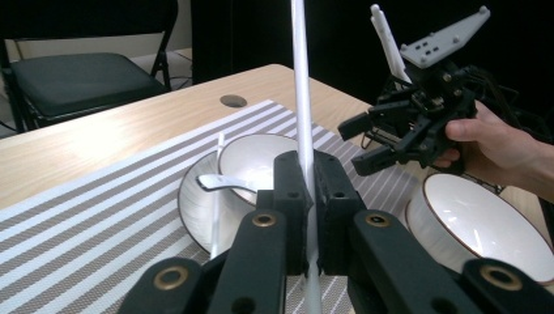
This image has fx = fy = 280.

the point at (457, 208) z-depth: 30 cm.
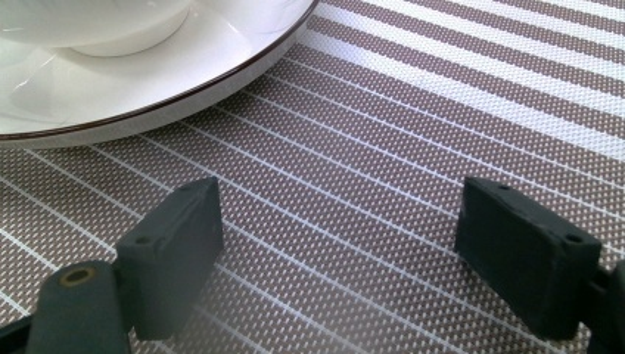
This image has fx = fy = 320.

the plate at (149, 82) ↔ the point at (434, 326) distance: 14 cm.
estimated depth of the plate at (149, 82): 13 cm.
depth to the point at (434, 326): 9 cm.
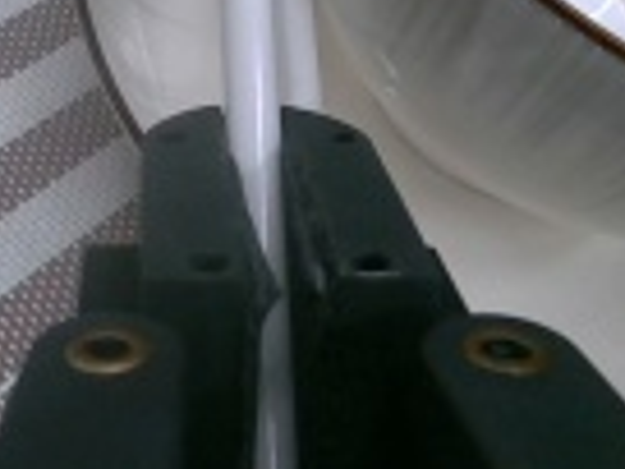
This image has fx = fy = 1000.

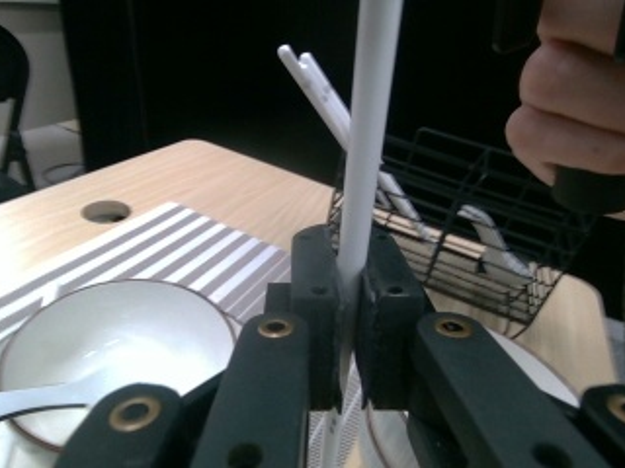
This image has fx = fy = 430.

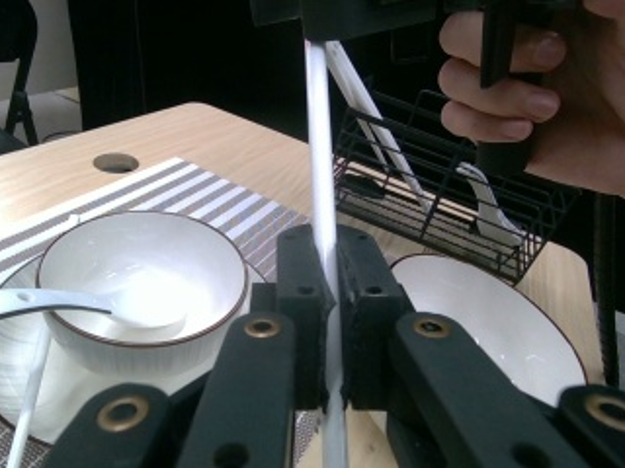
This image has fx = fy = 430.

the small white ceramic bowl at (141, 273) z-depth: 27 cm.
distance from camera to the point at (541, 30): 18 cm.
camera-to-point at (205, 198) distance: 45 cm.
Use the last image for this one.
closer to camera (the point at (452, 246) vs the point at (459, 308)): The point at (459, 308).
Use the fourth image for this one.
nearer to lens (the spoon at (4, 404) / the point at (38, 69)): The spoon at (4, 404).
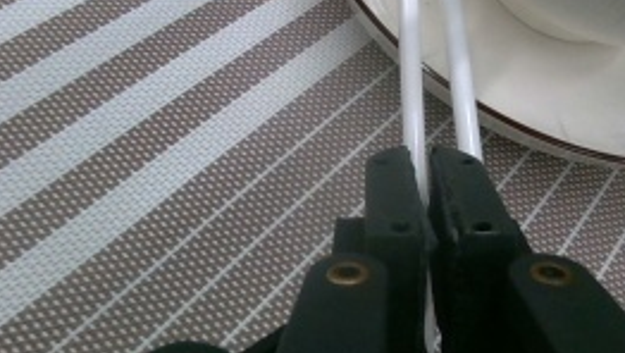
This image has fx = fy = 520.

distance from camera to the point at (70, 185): 14 cm.
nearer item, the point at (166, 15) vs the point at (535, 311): The point at (535, 311).
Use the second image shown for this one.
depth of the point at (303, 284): 10 cm.
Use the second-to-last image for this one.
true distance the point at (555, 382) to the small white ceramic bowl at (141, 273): 26 cm.
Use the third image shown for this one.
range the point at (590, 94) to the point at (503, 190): 3 cm.
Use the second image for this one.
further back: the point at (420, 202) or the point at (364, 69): The point at (364, 69).
